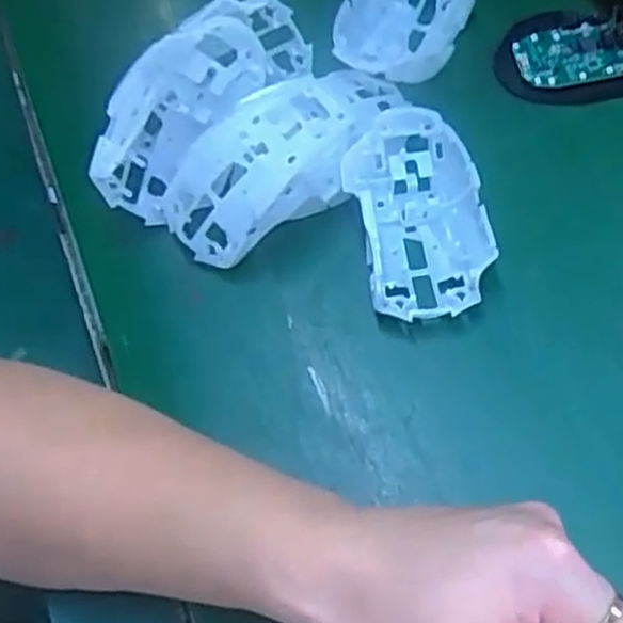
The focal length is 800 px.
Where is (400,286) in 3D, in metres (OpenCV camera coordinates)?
(0.048, -0.013, 0.411)

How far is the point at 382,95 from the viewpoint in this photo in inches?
18.18

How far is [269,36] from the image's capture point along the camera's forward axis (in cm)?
45.6

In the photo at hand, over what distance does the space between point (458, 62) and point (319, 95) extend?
112 mm

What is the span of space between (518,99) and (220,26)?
17.8 centimetres

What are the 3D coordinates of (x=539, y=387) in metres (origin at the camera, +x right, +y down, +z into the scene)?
(0.114, 0.038, 0.387)

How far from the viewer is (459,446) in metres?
0.38

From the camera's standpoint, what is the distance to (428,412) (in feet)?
1.29

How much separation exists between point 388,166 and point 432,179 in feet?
0.08

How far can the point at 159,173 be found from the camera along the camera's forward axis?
45.1 centimetres

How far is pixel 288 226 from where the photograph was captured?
44.4 centimetres

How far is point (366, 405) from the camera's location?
39.8cm

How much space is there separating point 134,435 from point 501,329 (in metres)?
0.19

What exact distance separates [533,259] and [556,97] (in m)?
0.11

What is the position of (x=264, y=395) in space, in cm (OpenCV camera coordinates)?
(-2.1, 4.1, 40.6)

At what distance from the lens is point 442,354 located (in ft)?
1.33

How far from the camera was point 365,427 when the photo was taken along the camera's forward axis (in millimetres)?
392

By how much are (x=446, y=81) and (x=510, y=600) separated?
1.086ft
